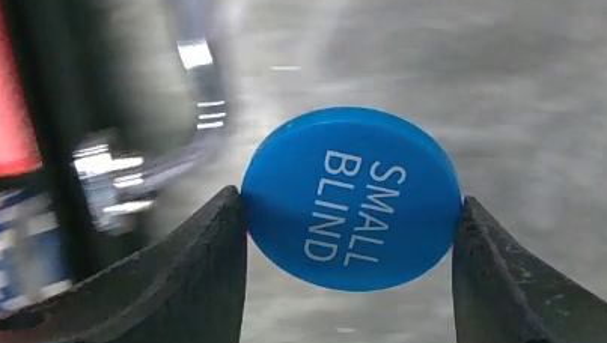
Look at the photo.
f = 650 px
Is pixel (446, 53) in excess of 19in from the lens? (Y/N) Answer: N.
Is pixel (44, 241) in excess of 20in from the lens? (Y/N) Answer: N.
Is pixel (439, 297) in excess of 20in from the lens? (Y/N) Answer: N.
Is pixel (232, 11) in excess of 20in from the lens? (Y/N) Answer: N.
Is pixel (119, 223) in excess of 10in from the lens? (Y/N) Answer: N.
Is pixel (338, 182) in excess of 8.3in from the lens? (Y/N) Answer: N.
